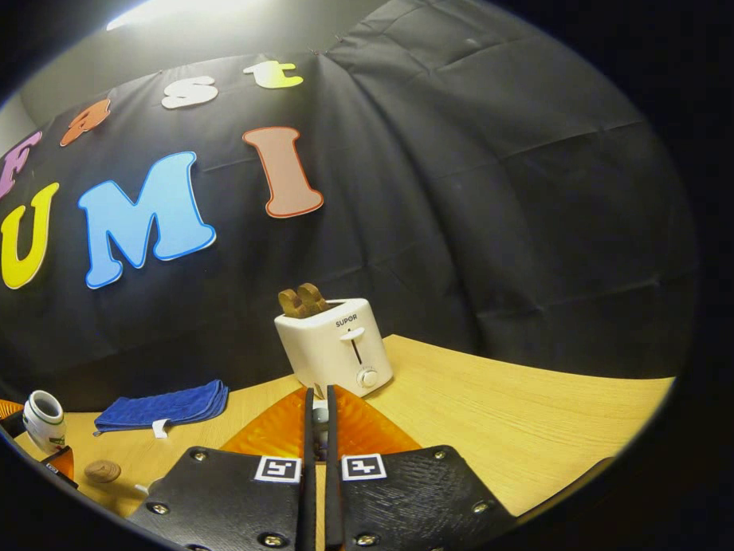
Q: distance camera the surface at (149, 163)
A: 41.3 centimetres
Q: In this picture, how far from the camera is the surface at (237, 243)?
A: 52.4 centimetres
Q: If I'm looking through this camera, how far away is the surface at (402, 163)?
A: 61.8 centimetres
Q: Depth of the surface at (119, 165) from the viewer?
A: 36.2 centimetres
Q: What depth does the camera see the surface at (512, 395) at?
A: 22.2 centimetres
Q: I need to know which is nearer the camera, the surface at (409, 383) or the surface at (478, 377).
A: The surface at (478, 377)
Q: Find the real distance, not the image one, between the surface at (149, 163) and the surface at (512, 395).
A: 86.8 centimetres
